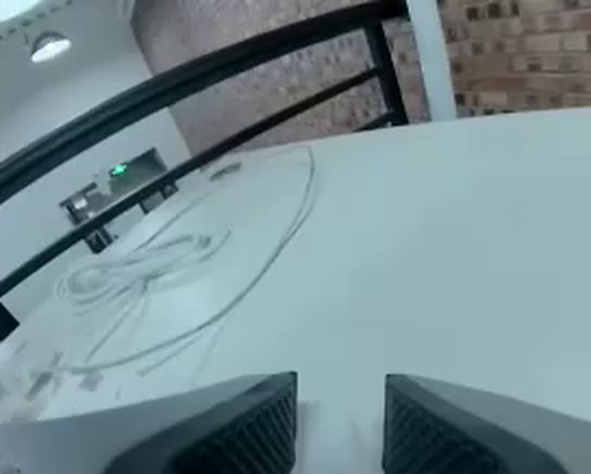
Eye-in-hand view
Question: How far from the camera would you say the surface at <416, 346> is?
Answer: approx. 165 millimeters

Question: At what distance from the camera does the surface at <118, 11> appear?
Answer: approx. 3882 millimeters

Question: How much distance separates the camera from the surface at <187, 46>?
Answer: approx. 2853 millimeters

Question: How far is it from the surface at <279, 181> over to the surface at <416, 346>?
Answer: approx. 320 millimeters

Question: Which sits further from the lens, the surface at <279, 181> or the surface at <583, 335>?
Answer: the surface at <279, 181>

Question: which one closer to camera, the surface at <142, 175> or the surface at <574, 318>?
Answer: the surface at <574, 318>

